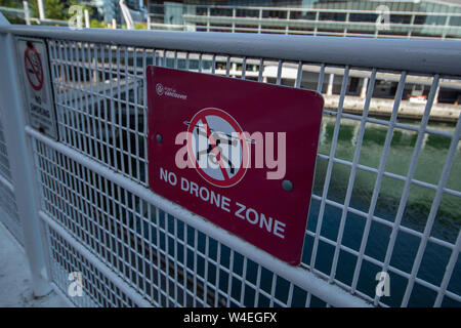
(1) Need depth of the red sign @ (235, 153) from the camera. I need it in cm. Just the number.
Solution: 79.7
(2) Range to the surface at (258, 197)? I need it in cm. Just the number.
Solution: 78.7
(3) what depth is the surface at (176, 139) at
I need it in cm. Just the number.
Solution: 89.9
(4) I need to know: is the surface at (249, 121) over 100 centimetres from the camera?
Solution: no
